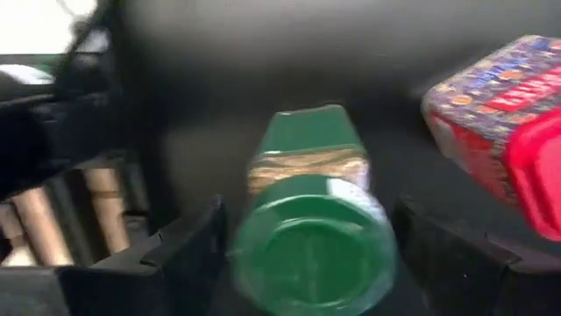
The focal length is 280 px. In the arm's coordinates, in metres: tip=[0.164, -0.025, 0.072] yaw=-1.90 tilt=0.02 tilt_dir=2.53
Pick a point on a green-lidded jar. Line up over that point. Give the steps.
Green-lidded jar: pixel (311, 228)
Spot straight below the gripper: (309, 210)
Error right in the image ≈ -0.002 m
Error up in the image ≈ 0.013 m (measured parallel to the ground, though from here the point appears below the landing spot)
Image right, in the arm's axes = (cos(yaw), sin(yaw)) = (cos(-1.90), sin(-1.90)) = (-0.323, -0.946)
Image up, in the arm's axes = (-sin(yaw), cos(yaw)) = (0.946, -0.323)
Move = error right · image right + error up · image up = -0.002 · (-0.323, -0.946) + 0.013 · (0.946, -0.323) = (0.013, -0.002) m
New position = tip + move = (0.164, -0.025) + (0.013, -0.002) = (0.177, -0.027) m
Length of the move = √(0.013² + (-0.002)²) = 0.013 m
Lined up already (within 0.02 m)? 0.013 < 0.02, so yes
